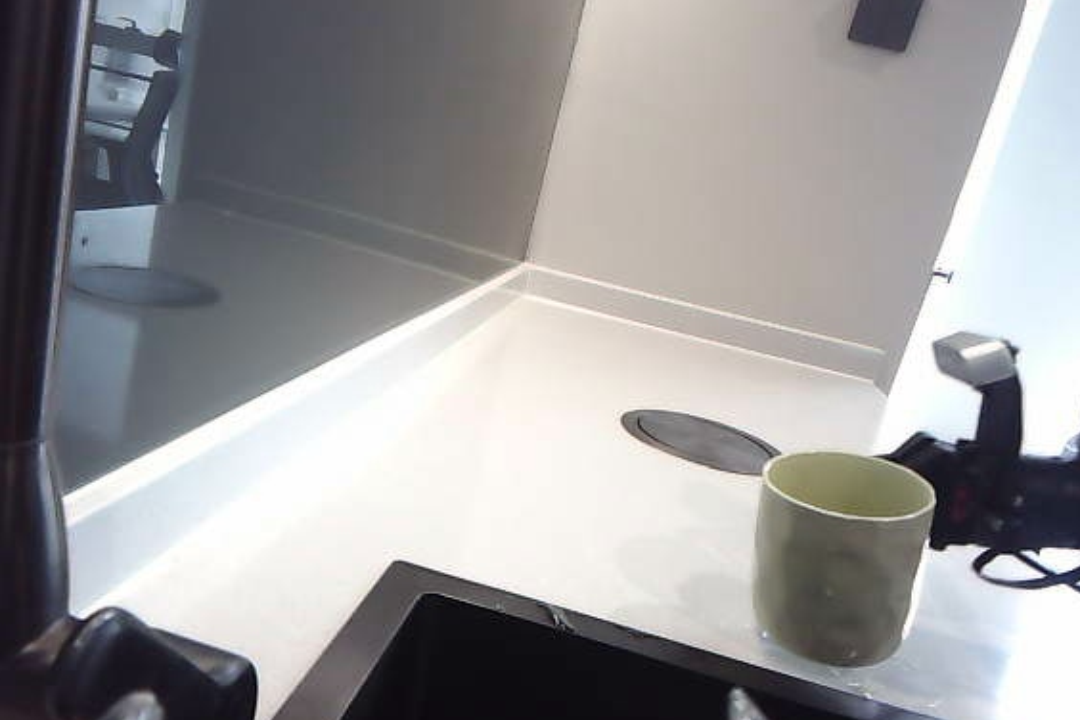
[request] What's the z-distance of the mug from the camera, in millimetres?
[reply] 449
